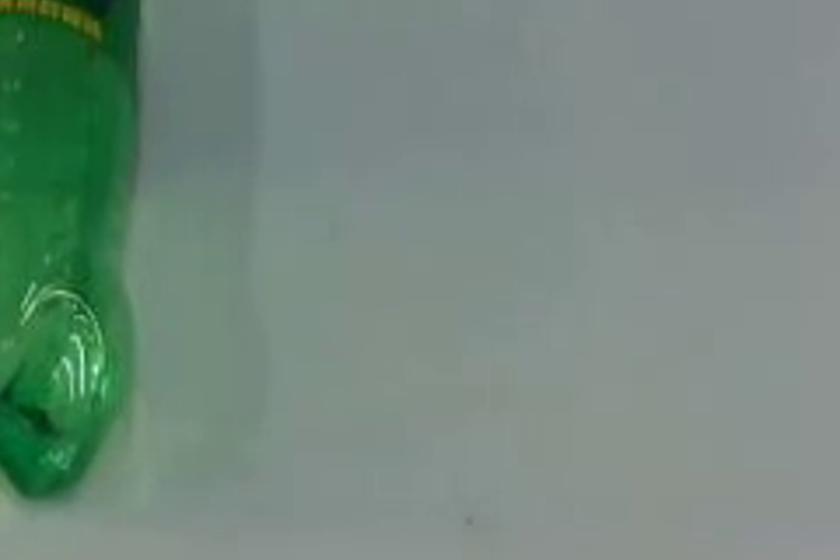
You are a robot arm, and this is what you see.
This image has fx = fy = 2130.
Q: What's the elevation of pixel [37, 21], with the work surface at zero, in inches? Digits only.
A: 2.2
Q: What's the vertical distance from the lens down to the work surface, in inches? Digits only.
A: 15.3
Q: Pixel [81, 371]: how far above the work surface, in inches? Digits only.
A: 1.3
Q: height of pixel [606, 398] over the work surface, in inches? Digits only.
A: 0.0
